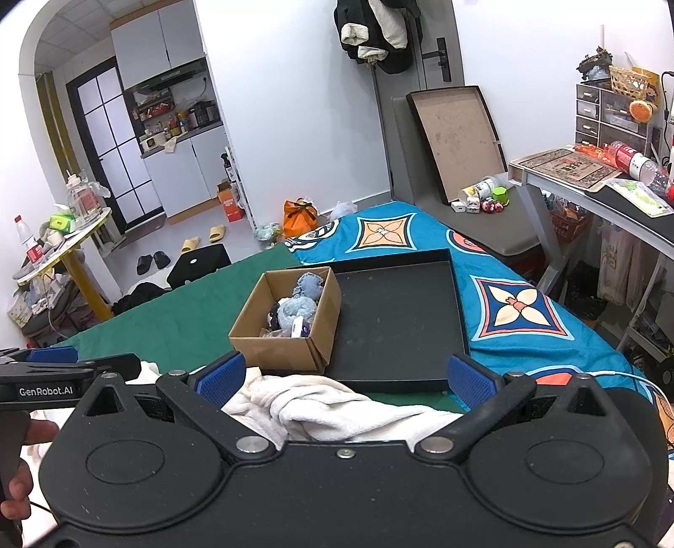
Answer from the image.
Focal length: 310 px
Prompt: Is the surface at column 144, row 122 farther from the camera than the surface at column 257, row 419, or is it the other way around?
Response: the surface at column 144, row 122

Prompt: Measure how far the surface at column 394, row 286 and the surface at column 422, row 220 are from each other. Use cm.
Response: about 28.8cm

Prompt: What's the camera depth reading for the surface at column 394, row 286, in cm?
Response: about 67.6cm

Prompt: Would you say the surface at column 249, row 151 or the surface at column 422, row 220 is farther from the camera?
Response: the surface at column 249, row 151

Prompt: Depth check: is the surface at column 371, row 385 in front of the surface at column 268, row 43 from the camera's point of view?
Response: yes

Prompt: Give an estimate of the distance between the surface at column 371, row 385 and the surface at column 249, row 151. Use cm.
Response: about 155.1cm

